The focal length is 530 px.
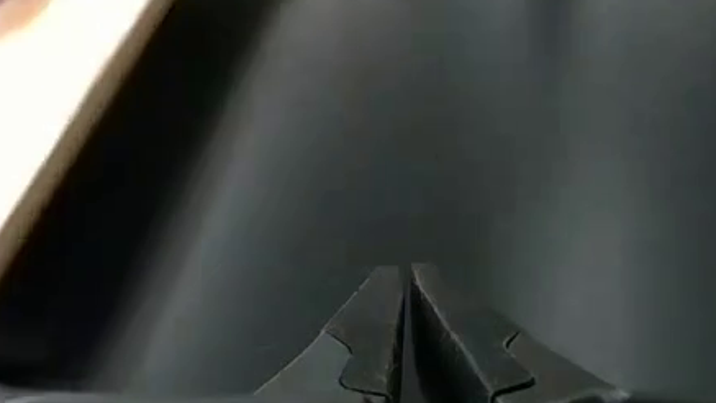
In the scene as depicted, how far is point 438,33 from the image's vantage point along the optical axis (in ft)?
0.865

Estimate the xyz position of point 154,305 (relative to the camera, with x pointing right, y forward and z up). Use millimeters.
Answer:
(-86, 226, -44)

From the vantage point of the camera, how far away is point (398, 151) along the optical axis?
23.2 cm

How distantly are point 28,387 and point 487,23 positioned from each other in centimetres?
26.3

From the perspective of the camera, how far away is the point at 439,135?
23.0 centimetres

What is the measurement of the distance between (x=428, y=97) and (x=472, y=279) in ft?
0.304

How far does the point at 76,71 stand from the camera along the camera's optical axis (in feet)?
0.868

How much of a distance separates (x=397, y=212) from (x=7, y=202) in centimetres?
16.5

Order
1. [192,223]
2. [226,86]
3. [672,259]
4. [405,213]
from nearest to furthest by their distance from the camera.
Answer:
[672,259]
[405,213]
[192,223]
[226,86]

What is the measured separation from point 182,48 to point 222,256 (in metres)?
0.156

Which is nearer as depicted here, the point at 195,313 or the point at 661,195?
the point at 661,195

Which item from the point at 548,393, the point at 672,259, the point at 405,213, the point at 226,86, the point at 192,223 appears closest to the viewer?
the point at 548,393

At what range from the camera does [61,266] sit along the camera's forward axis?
0.255 metres

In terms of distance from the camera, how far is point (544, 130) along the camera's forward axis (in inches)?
8.52

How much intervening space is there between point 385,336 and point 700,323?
138 millimetres

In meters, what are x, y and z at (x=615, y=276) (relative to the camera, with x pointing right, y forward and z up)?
(0.087, 0.178, -0.025)

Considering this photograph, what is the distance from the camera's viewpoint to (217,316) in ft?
0.703

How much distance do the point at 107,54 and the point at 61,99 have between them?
0.031 m

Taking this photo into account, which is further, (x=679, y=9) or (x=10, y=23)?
(x=10, y=23)

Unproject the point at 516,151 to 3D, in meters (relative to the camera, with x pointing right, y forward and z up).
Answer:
(0.064, 0.214, 0.020)

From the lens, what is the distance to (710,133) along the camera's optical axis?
195mm

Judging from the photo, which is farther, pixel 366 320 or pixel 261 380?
pixel 261 380

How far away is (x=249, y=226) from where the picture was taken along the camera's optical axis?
0.766 feet
